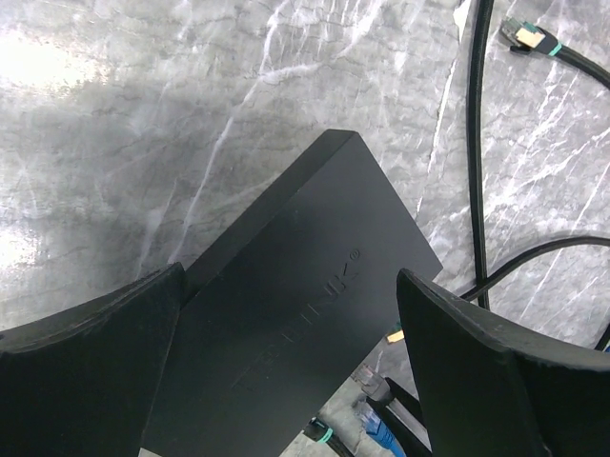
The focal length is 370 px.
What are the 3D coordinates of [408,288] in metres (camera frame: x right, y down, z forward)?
(0.037, 0.021, 0.132)

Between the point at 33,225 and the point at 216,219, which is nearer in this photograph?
the point at 33,225

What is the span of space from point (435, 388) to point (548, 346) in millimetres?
39

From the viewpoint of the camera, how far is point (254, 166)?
0.555 ft

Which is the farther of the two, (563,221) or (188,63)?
(563,221)

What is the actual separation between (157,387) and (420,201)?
16.9 centimetres

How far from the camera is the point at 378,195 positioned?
6.87 inches

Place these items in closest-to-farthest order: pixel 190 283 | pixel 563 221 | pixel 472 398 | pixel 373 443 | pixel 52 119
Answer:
pixel 472 398
pixel 52 119
pixel 190 283
pixel 373 443
pixel 563 221

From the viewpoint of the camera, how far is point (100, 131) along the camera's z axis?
13.8cm

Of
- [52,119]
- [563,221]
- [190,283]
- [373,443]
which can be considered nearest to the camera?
[52,119]

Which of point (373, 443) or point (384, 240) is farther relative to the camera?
point (373, 443)

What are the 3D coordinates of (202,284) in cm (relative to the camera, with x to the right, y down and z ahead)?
(-4.0, 2.1, 14.8)

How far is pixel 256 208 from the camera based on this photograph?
16.5 centimetres

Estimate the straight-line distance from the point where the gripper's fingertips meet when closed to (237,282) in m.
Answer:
0.021

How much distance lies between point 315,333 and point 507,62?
0.197 m

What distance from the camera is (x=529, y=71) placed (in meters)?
0.235

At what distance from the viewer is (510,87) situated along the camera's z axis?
0.231m

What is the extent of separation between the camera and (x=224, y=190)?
0.165 metres

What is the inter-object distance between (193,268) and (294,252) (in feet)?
0.147

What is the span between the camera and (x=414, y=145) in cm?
20.8

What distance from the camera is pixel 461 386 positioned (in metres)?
0.087

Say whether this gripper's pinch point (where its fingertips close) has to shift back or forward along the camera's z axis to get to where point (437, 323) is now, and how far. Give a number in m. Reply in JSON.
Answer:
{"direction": "back", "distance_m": 0.046}

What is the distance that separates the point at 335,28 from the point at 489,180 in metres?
0.144

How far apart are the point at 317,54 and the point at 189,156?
0.074m

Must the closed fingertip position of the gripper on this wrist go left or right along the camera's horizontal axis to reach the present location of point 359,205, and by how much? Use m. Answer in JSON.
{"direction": "right", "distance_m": 0.032}

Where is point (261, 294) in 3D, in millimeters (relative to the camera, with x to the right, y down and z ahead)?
(-18, 27, 160)

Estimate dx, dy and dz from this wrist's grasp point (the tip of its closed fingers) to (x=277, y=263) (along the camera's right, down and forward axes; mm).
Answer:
(-5, -4, 10)
